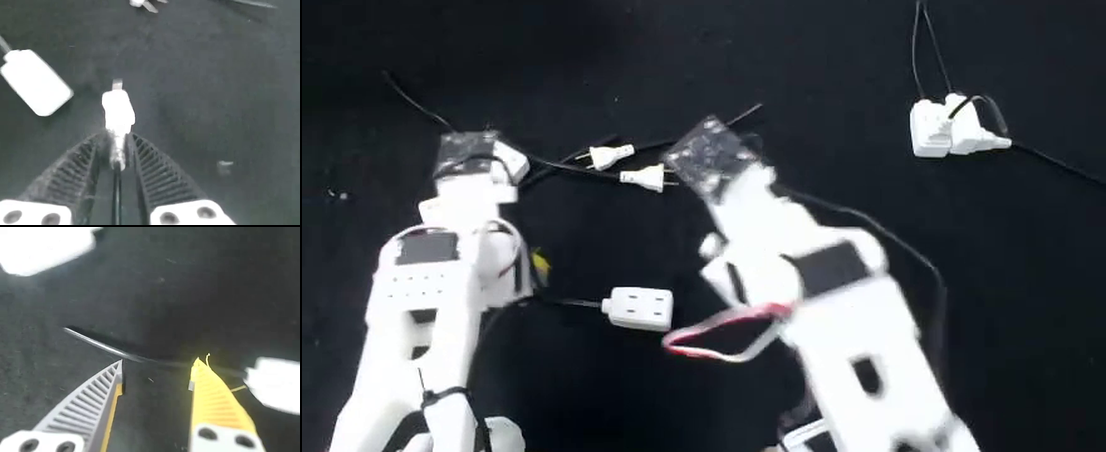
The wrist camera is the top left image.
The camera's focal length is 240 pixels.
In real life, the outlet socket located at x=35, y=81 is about 5.8 cm long.
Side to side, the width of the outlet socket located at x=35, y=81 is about 3.4 cm.
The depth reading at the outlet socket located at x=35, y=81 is 19.3 cm.
